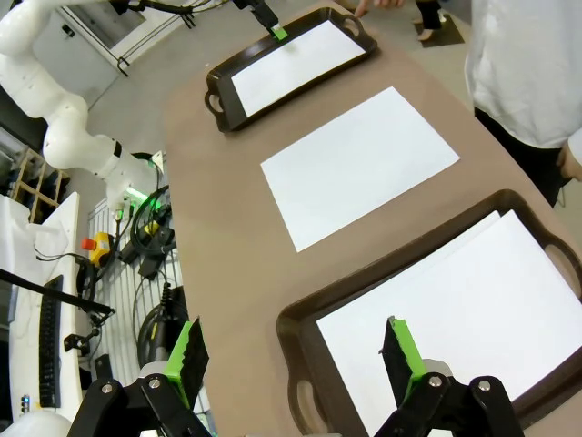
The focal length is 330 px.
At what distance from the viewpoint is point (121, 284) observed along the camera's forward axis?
866 millimetres

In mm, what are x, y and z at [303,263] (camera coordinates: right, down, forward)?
(15, 54, 499)

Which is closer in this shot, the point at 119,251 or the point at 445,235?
the point at 445,235

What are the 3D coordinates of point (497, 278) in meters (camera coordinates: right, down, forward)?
(0.263, 0.064, 0.363)

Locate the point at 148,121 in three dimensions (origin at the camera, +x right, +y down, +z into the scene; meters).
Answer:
(-1.347, -0.993, 2.750)

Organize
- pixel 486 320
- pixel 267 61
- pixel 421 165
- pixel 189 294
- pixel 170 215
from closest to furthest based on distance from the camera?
pixel 486 320 → pixel 421 165 → pixel 189 294 → pixel 267 61 → pixel 170 215

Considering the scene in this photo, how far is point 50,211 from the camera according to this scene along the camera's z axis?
278.5cm

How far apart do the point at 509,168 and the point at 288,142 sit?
1.307ft

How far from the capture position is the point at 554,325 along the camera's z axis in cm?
30.4

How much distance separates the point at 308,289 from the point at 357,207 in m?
0.15

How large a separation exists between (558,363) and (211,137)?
2.549 feet

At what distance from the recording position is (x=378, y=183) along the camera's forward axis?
501mm

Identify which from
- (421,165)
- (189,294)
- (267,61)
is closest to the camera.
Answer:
(421,165)

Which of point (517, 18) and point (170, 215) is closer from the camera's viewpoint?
point (517, 18)

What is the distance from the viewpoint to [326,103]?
0.62m

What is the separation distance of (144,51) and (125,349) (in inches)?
173.01

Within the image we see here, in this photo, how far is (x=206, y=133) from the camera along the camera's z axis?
0.74m

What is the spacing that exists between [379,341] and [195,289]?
33.2 centimetres

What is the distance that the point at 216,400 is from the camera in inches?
18.05

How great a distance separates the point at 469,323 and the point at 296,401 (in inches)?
9.52

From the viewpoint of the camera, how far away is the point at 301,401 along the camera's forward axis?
1.274 feet

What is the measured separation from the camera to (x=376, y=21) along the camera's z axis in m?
1.95
